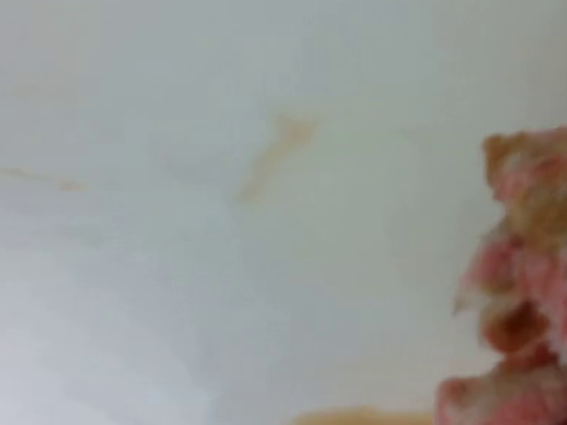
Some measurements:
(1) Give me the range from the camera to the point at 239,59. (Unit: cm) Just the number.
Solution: 24.6
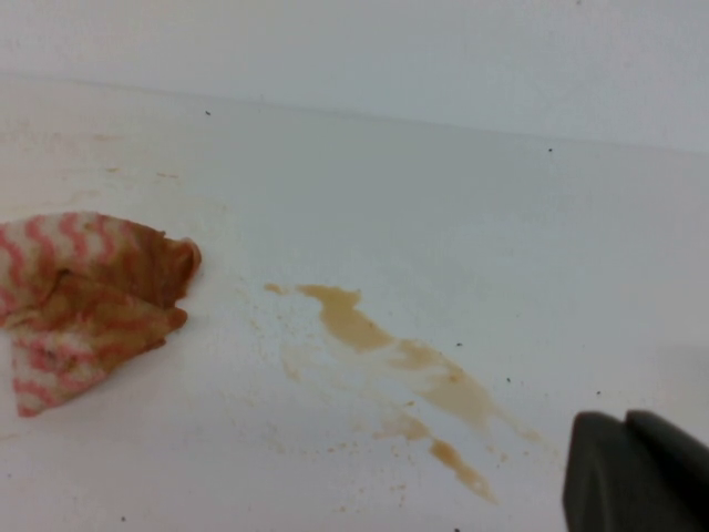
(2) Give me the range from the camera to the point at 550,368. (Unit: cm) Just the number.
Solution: 39.6
